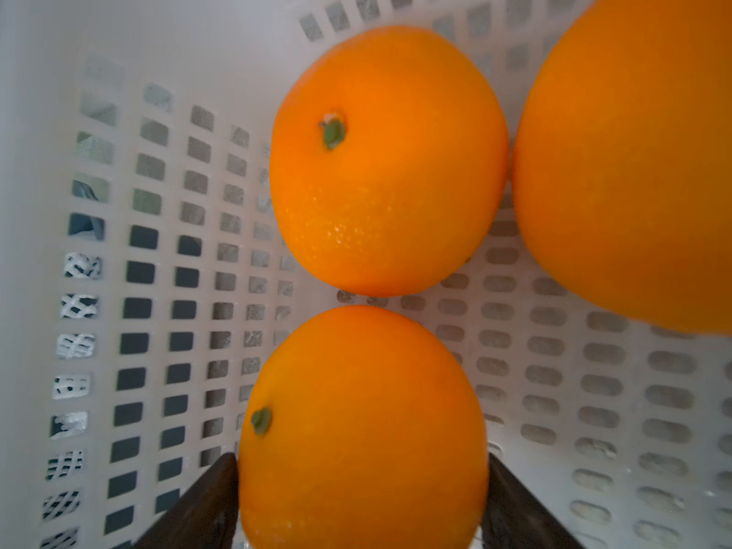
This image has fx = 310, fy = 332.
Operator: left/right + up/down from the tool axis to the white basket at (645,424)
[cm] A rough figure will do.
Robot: 9 to the right, 1 up
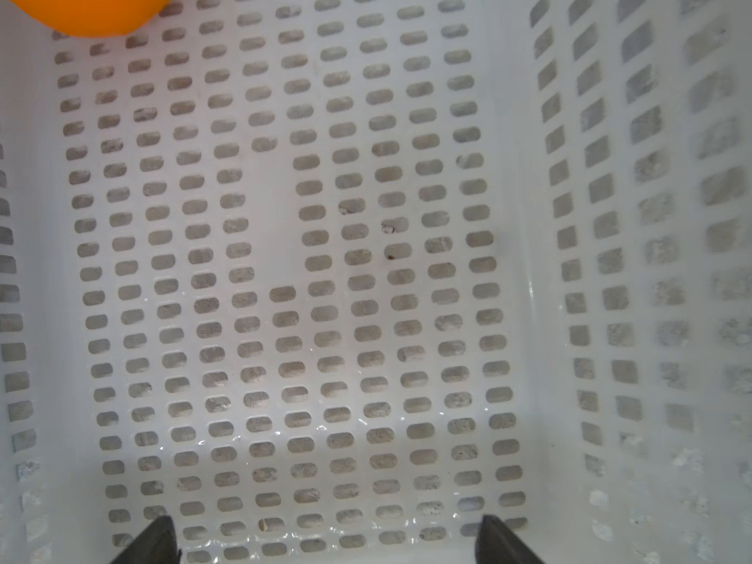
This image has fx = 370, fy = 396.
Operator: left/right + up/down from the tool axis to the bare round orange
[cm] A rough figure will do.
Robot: 8 to the left, 12 up
